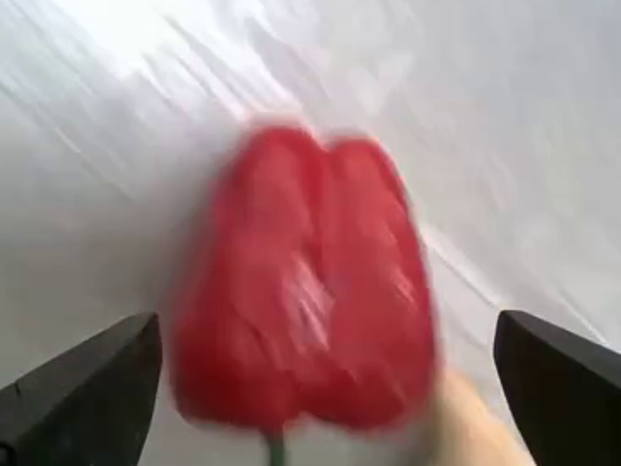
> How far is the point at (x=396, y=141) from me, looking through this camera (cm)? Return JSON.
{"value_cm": 19.4}
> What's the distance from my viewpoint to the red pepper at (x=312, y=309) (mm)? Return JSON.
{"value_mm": 120}
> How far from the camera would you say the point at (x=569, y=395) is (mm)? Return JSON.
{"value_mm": 84}
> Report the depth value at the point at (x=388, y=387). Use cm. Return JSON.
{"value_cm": 12.4}
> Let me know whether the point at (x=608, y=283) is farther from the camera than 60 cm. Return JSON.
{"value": false}
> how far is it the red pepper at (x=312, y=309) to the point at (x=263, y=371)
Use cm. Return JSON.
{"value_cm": 1.8}
